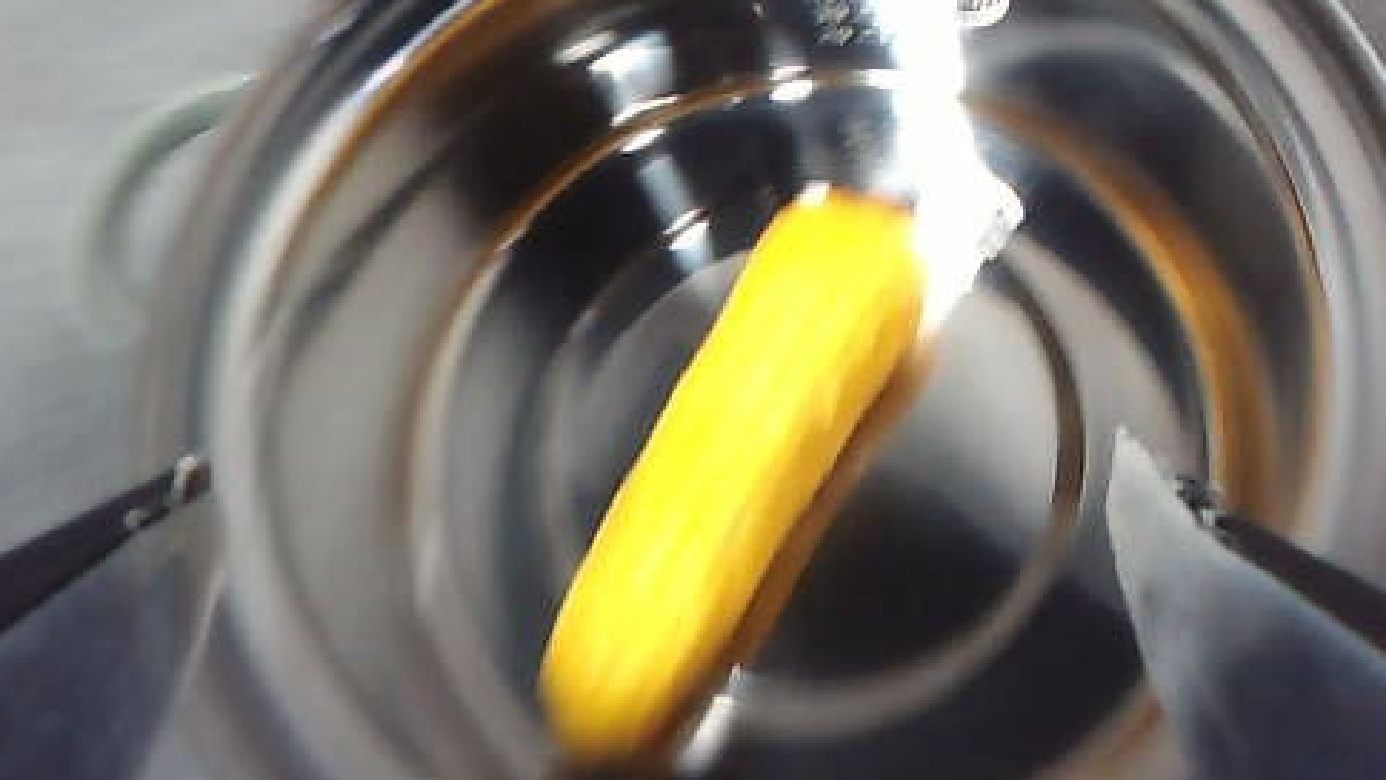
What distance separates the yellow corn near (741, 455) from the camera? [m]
0.262

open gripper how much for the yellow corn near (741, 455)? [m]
0.035

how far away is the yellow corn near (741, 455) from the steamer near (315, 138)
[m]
0.120

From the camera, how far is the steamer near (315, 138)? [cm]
29.2

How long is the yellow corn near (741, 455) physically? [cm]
13.2

